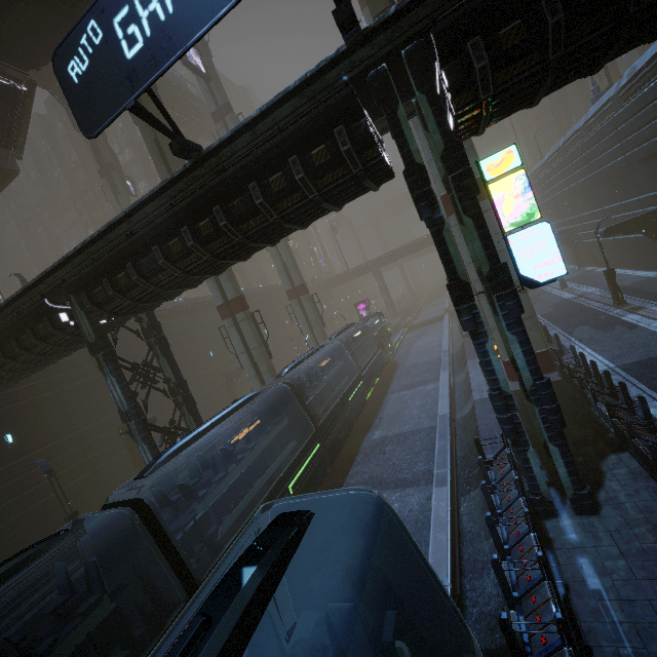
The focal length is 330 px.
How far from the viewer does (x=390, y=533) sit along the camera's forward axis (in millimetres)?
4547

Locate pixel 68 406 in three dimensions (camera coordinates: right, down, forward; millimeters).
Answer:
(-18059, 5379, 22797)

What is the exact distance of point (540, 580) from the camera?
6.50 m

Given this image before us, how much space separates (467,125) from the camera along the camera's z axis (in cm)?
834

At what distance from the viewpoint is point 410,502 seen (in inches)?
513

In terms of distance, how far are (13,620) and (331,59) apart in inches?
939

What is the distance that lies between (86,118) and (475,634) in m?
14.8

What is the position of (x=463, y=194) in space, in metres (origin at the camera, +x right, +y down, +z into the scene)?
(3.16, -3.13, 7.68)

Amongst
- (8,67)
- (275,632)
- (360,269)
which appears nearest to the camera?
(275,632)

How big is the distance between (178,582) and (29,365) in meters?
14.3

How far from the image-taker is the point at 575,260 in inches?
1507

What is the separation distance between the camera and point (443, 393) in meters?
20.1

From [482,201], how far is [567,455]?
12111mm

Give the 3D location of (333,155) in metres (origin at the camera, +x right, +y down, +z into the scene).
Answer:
(0.11, -4.29, 8.15)

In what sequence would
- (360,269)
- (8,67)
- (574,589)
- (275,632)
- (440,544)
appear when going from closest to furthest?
(275,632) → (574,589) → (440,544) → (8,67) → (360,269)

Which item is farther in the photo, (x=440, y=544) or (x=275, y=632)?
(x=440, y=544)

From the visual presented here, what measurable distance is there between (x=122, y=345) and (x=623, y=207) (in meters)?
42.2

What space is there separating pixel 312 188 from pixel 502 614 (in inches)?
385

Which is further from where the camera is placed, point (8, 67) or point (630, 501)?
point (8, 67)

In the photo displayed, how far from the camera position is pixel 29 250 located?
69.3m

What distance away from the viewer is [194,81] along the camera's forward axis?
248 feet

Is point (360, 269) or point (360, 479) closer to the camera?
point (360, 479)

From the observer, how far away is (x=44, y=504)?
19828 mm
